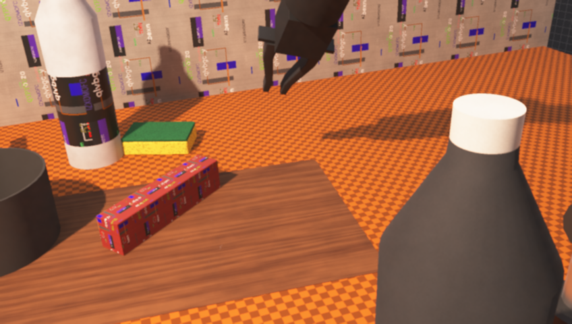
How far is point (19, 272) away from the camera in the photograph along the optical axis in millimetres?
643

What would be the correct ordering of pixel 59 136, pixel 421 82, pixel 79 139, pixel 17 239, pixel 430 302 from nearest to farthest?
pixel 430 302 → pixel 17 239 → pixel 79 139 → pixel 59 136 → pixel 421 82

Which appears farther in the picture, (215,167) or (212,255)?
(215,167)

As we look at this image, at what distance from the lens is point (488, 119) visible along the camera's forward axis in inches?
8.81

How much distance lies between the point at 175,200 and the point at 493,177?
54.6cm

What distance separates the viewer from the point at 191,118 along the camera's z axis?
3.448ft

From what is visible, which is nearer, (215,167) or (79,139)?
(215,167)

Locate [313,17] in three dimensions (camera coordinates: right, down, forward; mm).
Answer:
(30, -156, 587)

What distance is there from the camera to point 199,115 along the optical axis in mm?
1062

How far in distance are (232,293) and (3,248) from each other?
0.27 meters

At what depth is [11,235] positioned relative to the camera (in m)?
0.63

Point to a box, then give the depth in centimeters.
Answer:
[157, 204], 69.5 centimeters

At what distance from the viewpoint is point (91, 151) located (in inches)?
33.95

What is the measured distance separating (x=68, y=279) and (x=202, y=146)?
1.196 feet

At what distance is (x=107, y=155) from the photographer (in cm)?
87.8

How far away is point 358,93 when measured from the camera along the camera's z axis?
3.744 feet

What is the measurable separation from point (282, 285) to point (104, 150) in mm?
423

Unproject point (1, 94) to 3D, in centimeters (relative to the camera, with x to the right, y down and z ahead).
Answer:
(-53.7, -12.7, 102.4)

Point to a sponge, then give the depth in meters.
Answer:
(159,138), 0.901 meters
